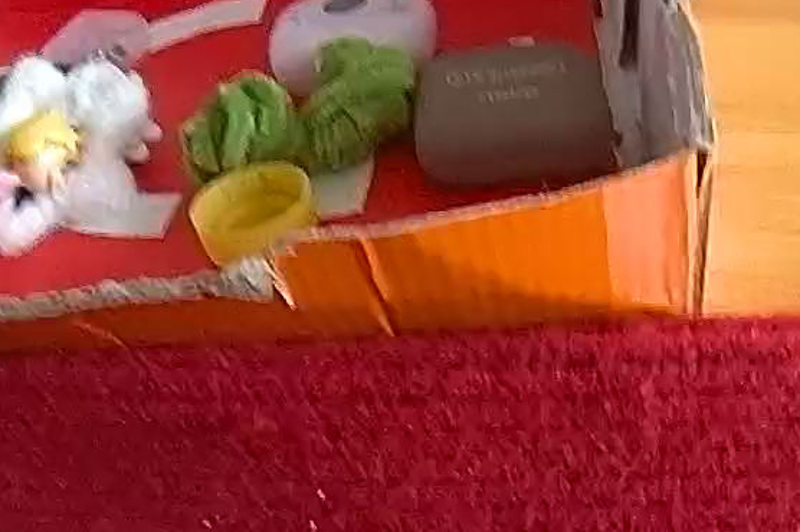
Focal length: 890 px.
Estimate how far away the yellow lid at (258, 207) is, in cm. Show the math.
Real span ≈ 3.0 cm
Edge pixels: (195, 233), (310, 187)
Span in the image = √((310 - 195)² + (233 - 187)²) = 124 px
Depth = focal length × real span / span in the image = 890 × 3.0 / 124 = 21.5 cm
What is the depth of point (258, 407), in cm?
16.5
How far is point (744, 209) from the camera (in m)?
0.213
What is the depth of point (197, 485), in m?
0.170
